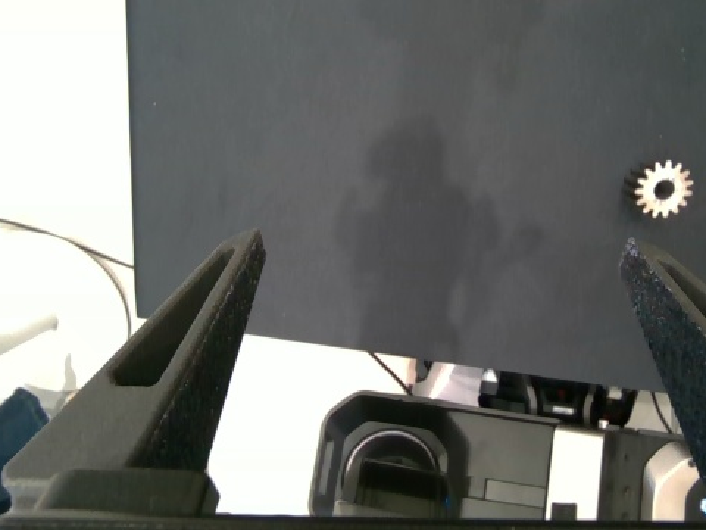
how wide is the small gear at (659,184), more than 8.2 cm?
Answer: Nope.
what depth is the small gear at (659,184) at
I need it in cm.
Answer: 35.8 cm.
